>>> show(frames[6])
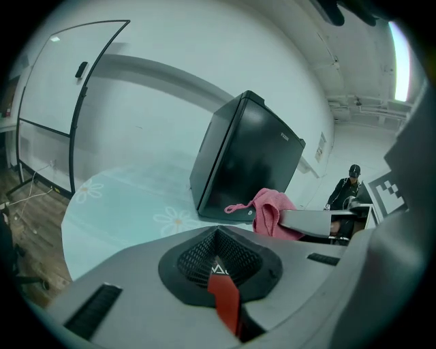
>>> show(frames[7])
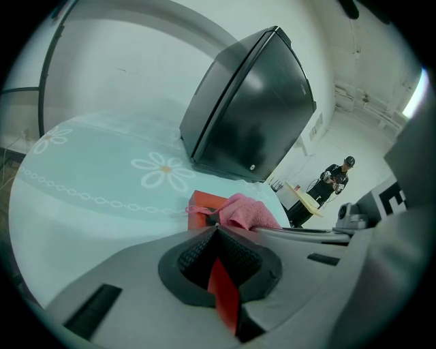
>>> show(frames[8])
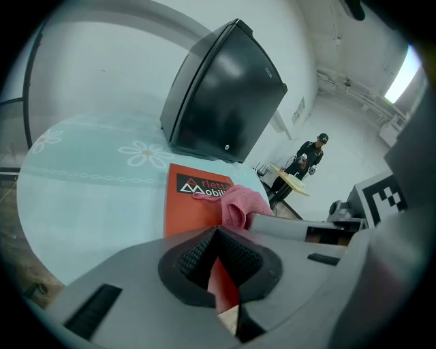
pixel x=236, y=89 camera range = 11 in.
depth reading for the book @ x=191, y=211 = 6 in.
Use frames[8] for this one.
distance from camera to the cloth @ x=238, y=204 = 5 in.
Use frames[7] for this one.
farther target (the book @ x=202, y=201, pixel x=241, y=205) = The book @ x=202, y=201.
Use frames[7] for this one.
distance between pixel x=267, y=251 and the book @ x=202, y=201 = 5 in.
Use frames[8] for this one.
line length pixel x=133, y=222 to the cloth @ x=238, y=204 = 6 in.
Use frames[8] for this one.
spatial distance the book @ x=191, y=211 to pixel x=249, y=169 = 19 in.
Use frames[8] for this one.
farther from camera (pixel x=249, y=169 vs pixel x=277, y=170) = Pixel x=277, y=170.
